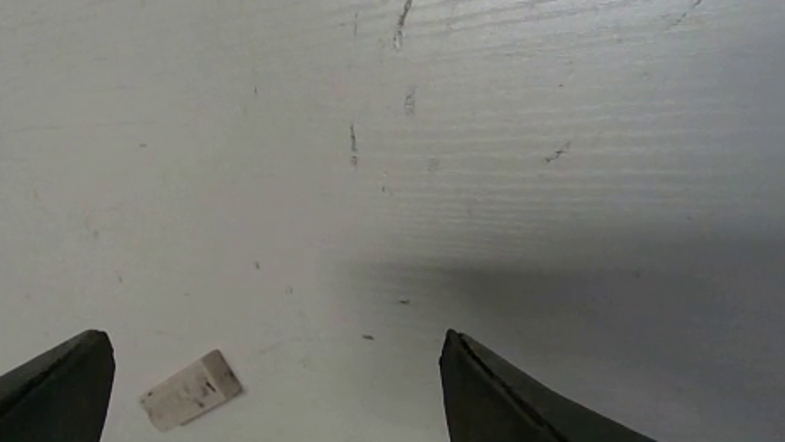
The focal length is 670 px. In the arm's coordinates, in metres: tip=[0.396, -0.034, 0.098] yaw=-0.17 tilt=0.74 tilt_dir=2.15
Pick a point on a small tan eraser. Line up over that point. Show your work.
Small tan eraser: at (204, 385)
Where the gripper would land: (425, 244)
Gap right in the image ≈ -0.090 m
Gap up in the image ≈ -0.076 m
Image right, in the arm's axes = (cos(yaw), sin(yaw)) = (cos(-0.17), sin(-0.17)) = (0.986, -0.169)
Image up, in the arm's axes = (-sin(yaw), cos(yaw)) = (0.169, 0.986)
Move = gap right · image right + gap up · image up = -0.090 · (0.986, -0.169) + (-0.076) · (0.169, 0.986) = (-0.102, -0.060) m
Target = tip + move = (0.396, -0.034) + (-0.102, -0.060) = (0.294, -0.094) m
Distance to move = √((-0.102)² + (-0.060)²) = 0.118 m
Lined up already (within 0.02 m)? 0.118 ≥ 0.02, so no
